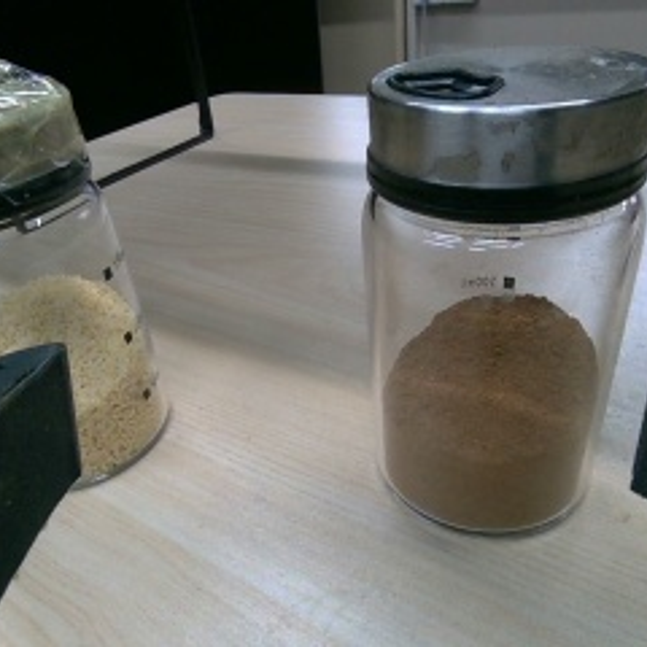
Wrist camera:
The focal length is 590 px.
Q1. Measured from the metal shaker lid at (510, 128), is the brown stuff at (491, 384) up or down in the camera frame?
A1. Down

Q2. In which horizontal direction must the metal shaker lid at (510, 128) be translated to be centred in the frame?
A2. Left

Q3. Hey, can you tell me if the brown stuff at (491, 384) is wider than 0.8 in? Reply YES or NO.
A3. YES

